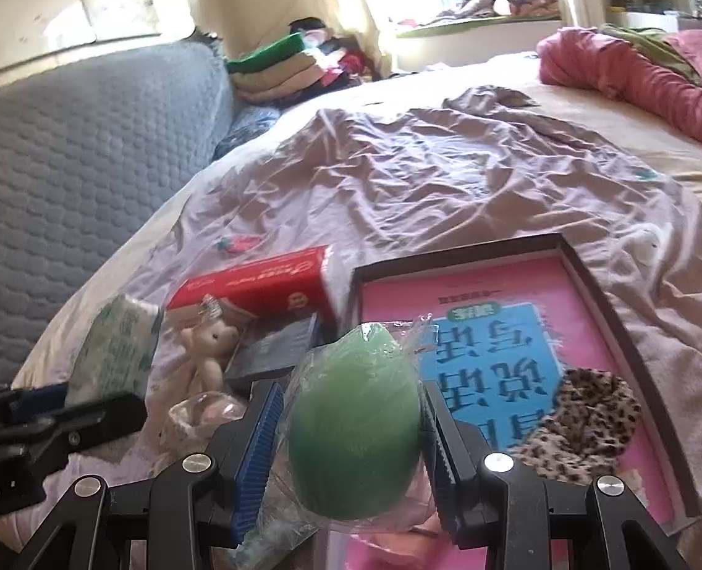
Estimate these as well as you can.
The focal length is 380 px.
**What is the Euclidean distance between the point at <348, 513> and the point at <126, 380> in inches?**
4 inches

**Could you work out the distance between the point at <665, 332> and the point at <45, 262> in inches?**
39 inches

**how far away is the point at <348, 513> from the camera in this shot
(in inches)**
4 inches

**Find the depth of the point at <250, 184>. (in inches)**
30 inches

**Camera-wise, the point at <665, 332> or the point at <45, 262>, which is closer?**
the point at <665, 332>

